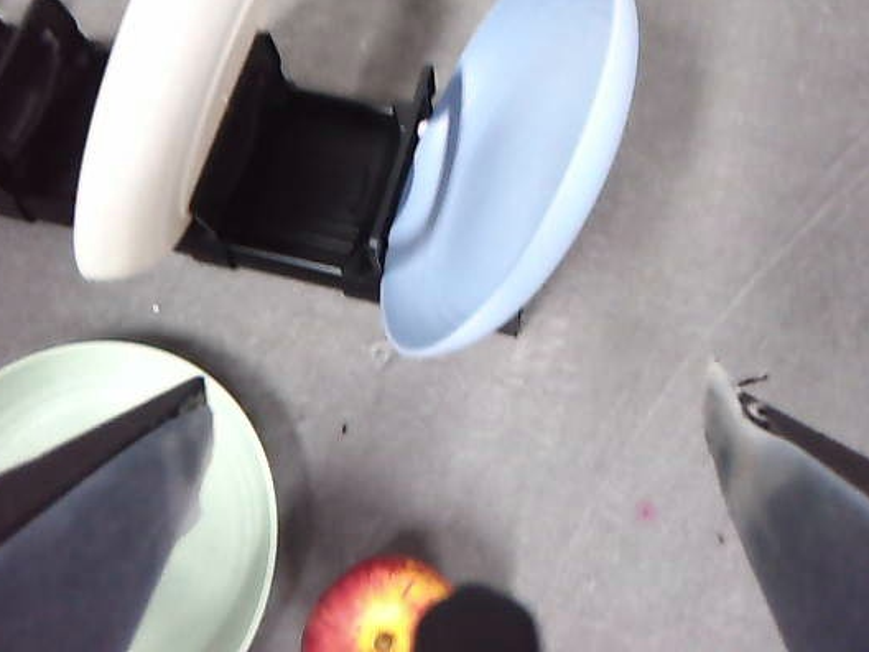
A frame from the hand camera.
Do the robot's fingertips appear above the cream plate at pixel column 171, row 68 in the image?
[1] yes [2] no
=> 2
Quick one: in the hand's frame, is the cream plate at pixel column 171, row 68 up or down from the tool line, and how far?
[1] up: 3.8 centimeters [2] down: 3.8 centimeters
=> 1
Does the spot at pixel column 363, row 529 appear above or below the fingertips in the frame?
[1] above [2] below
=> 2
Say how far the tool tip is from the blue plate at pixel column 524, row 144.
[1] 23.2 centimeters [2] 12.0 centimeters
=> 1
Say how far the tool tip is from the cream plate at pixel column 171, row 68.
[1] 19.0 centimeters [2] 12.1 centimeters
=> 1
